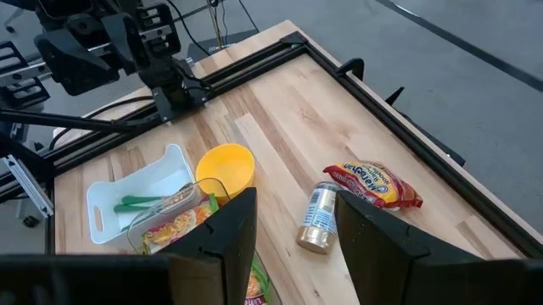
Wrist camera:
**Looking at this frame, how far are the fingertips from the can at pixel 317,233?
[a] 727 mm
[b] 344 mm
[c] 500 mm
[d] 237 mm**
[b]

**Can you tell how far the red beef-flavour noodle packet at pixel 366,178 is from the camera?
[a] 162 mm
[b] 779 mm
[c] 461 mm
[d] 273 mm**
[c]

**Compute the lateral displacement of the red beef-flavour noodle packet at pixel 366,178 from the center of the fingertips.
[a] left 148 mm
[b] right 148 mm**
[b]

